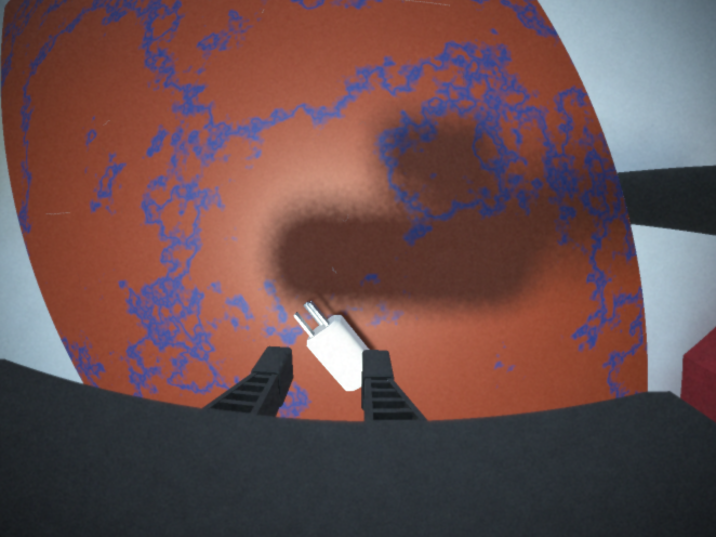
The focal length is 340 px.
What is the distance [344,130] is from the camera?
21.1 cm

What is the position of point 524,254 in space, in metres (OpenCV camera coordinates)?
(0.118, -0.010, 0.220)

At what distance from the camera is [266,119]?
0.211 meters

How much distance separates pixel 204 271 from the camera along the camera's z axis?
23.0 cm

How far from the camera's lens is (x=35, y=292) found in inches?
35.74

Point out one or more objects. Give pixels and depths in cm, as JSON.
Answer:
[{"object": "charger", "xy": [335, 346], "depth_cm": 20.7}]

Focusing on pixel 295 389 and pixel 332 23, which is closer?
pixel 332 23

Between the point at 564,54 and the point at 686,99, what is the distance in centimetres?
124.2

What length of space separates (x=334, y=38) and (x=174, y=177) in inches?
5.99

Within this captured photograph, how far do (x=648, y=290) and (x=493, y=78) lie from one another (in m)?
1.090

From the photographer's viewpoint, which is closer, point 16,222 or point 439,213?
point 439,213

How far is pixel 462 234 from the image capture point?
220mm

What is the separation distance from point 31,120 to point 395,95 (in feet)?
1.206

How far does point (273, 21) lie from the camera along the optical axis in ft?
0.646

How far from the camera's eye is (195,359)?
0.243m

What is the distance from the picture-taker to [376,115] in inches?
8.19

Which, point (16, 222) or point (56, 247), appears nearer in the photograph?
point (56, 247)

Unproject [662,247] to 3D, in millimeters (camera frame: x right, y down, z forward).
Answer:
(1013, -80, 801)
